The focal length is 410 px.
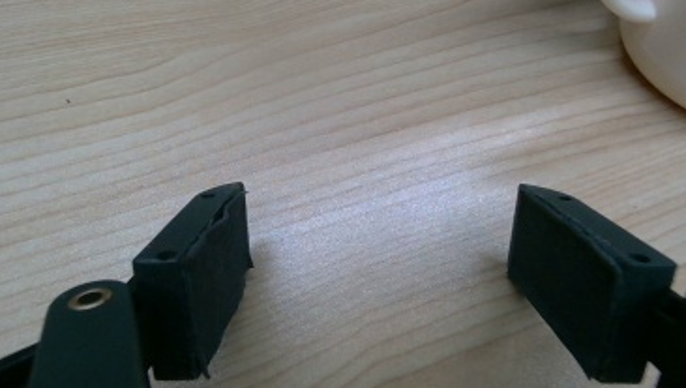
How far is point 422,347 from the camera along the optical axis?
0.095 metres

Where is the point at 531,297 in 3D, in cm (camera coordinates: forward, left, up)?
(8.5, -3.9, -2.2)

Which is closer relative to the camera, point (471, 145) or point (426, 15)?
point (471, 145)

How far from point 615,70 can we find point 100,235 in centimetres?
17.2

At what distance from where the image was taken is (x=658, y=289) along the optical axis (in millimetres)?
61

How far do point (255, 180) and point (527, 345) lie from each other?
0.268ft

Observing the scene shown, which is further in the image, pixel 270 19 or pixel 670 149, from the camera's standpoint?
pixel 270 19

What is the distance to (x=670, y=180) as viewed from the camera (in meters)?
0.119

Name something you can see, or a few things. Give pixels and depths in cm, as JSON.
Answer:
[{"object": "mug", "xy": [683, 36], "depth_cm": 12.1}]

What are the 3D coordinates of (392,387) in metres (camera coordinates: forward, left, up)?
(0.091, -0.011, -0.043)

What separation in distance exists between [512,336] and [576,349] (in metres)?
0.026

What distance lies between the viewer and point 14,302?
98mm

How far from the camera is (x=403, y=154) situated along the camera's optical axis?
0.122m

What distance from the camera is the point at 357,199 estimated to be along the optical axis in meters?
0.114

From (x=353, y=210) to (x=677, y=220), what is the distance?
9.0 cm

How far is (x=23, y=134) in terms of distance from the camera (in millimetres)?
123

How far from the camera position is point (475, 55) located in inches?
5.64
